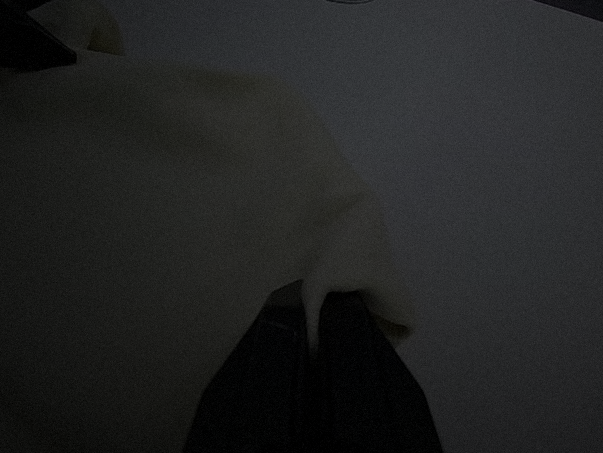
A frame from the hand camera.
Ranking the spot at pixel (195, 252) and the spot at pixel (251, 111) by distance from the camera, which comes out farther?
Of the spot at pixel (195, 252) and the spot at pixel (251, 111), the one with the larger depth is the spot at pixel (251, 111).
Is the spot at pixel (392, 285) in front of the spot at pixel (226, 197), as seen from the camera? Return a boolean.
true
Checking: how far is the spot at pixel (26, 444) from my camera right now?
The spot at pixel (26, 444) has a depth from the camera of 8.5 cm.
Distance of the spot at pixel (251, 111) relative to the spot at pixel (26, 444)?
The spot at pixel (26, 444) and the spot at pixel (251, 111) are 14.3 cm apart.
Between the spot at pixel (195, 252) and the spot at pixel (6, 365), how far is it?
The segment joining the spot at pixel (6, 365) and the spot at pixel (195, 252) has a length of 6.0 cm.
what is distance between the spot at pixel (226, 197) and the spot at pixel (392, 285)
The spot at pixel (392, 285) lies at a distance from the spot at pixel (226, 197) of about 7.5 cm.
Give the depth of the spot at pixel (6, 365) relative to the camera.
The spot at pixel (6, 365) appears at a camera distance of 9.5 cm.
